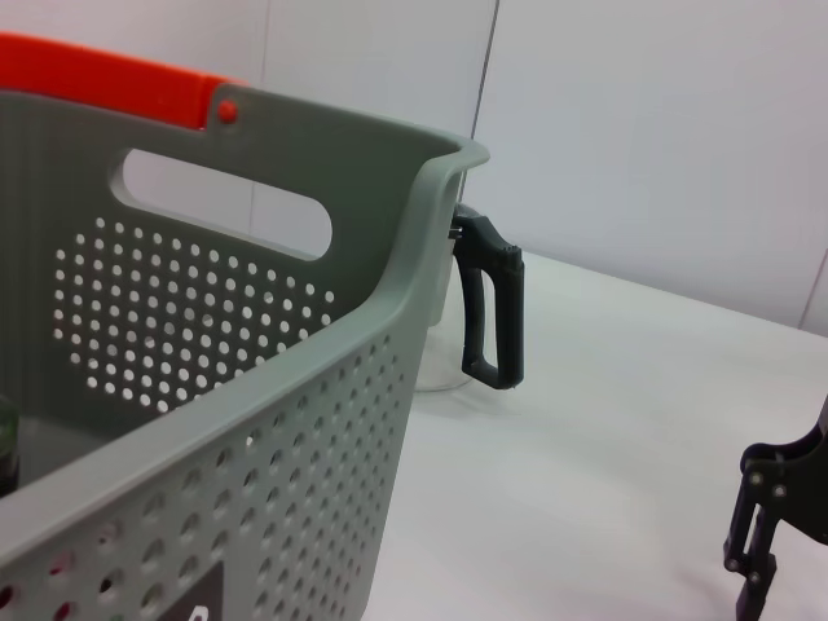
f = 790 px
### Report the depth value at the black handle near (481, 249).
47.4 cm

